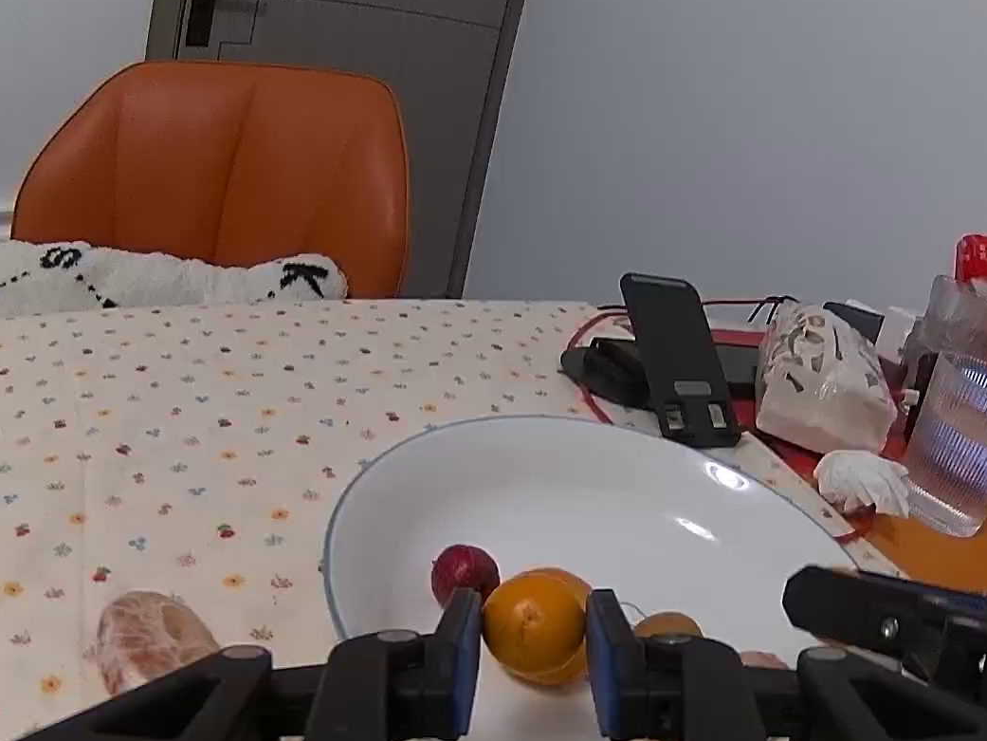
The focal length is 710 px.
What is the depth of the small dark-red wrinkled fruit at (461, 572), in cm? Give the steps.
True size ~ 2.3 cm
Edges: (431, 578), (496, 567)
Size in the image = sqrt((496 - 431)**2 + (578 - 567)**2) = 66 px
Distance from the camera = focal length * true size / size in the image = 710 * 2.3 / 66 = 24.7 cm
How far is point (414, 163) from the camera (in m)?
1.669
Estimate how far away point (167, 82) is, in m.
0.667
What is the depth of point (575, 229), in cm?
145.3
